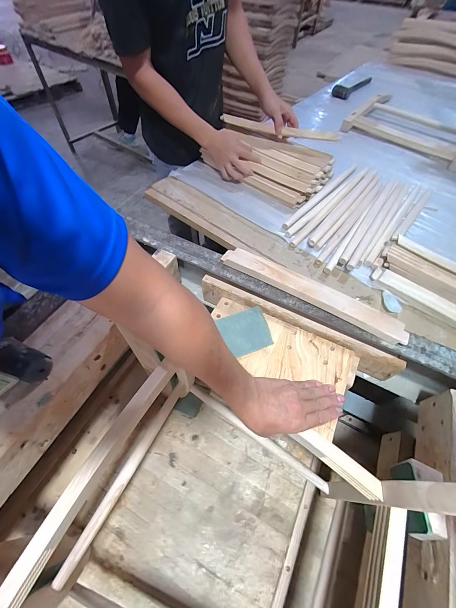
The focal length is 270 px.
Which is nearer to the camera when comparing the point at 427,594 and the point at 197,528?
the point at 427,594

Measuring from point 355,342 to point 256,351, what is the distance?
0.198 meters

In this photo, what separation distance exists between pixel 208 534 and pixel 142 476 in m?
0.222

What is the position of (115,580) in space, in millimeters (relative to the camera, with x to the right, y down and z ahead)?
(-263, 645, 624)

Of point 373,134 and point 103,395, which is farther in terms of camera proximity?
point 373,134

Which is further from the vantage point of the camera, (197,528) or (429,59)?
(429,59)

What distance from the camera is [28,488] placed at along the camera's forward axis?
26.08 inches

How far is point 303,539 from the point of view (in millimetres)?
679

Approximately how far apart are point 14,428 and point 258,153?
0.872 meters

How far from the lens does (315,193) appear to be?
2.680 ft

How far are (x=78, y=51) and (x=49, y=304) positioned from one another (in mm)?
1769

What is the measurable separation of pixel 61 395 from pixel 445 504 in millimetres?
542

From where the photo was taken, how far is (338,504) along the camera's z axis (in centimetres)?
57.0

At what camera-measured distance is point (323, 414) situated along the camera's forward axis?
1.428 ft

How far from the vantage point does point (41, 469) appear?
2.250 feet

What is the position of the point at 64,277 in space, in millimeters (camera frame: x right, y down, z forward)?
(-129, -21, 210)

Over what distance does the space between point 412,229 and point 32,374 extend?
0.957m

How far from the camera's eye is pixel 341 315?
1.689ft

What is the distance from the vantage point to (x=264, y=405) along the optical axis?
1.369 feet

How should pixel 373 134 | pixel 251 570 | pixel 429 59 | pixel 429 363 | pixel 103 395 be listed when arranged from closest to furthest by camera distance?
1. pixel 429 363
2. pixel 251 570
3. pixel 103 395
4. pixel 373 134
5. pixel 429 59

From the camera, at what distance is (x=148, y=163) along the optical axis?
214.8cm

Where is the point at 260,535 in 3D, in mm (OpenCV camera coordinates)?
(81, 585, 675)

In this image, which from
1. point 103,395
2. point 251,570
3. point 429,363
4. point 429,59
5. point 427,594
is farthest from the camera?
point 429,59
